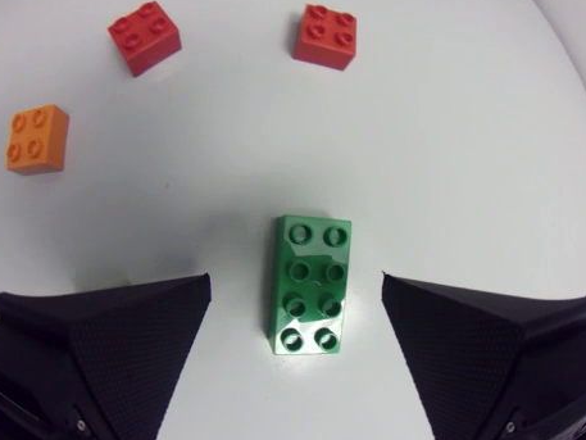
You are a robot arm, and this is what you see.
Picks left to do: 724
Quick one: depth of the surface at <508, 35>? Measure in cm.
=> 20.6 centimetres
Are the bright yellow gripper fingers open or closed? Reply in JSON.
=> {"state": "open", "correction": "The gripper fingers are black, not bright yellow."}
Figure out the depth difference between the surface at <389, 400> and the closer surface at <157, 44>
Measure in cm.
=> 3.7 centimetres
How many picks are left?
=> There are 724 picks left to do.
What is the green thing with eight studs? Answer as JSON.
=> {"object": "toy building brick"}
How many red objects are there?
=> There are two red objects.
